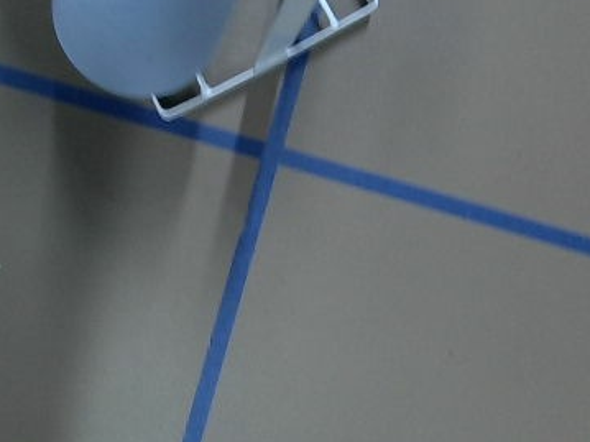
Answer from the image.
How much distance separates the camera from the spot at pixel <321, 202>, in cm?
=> Around 42.4 centimeters.
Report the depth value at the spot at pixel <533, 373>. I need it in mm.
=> 443 millimeters, roughly.
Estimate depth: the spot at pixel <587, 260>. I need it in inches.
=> Depth: 17.7 inches.
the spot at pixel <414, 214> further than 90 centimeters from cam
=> no
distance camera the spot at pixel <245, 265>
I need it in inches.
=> Around 16.4 inches.
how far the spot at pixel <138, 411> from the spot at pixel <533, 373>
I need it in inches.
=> I'd say 8.8 inches.
